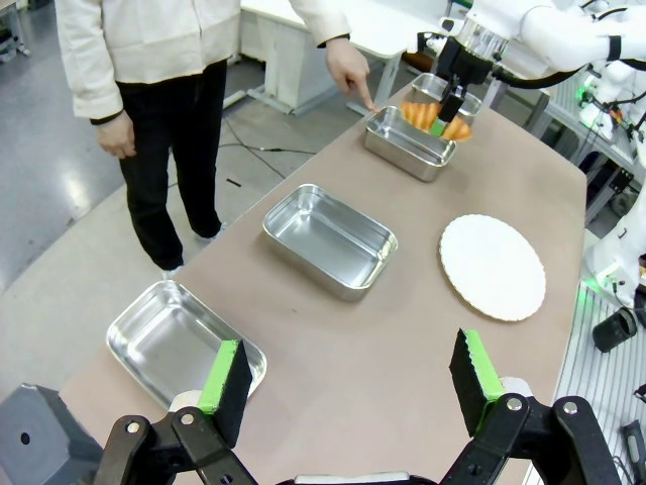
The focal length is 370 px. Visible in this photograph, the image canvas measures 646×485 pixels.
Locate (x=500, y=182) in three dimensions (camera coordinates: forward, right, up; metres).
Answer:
(0.773, 0.410, 0.151)

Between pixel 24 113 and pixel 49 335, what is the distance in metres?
1.895

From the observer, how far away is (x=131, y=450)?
0.256 ft

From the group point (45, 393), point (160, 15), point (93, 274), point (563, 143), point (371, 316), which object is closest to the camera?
point (371, 316)

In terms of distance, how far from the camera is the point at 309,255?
0.568 meters

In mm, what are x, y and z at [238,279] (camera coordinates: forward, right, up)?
(525, -123, -46)

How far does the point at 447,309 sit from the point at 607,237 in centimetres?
65.6

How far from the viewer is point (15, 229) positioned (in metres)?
1.439

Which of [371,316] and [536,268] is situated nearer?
[371,316]

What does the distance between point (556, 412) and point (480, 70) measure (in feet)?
1.993

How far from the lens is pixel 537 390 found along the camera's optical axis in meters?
0.489

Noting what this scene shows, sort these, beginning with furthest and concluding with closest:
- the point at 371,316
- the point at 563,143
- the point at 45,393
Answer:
the point at 563,143, the point at 45,393, the point at 371,316

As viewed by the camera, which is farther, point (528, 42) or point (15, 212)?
point (15, 212)

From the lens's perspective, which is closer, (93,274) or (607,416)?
(607,416)

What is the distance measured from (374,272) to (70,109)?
2.563 m

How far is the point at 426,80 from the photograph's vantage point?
36.27 inches

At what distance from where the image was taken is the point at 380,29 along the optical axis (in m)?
1.417

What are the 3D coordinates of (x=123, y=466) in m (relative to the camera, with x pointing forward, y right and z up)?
(0.072, -0.051, -0.056)

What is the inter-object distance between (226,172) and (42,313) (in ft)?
3.847

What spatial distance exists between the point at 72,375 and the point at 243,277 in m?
1.175

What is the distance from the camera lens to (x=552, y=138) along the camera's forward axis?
6.694ft

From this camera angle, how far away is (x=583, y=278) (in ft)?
2.754

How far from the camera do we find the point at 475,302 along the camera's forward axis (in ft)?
1.814
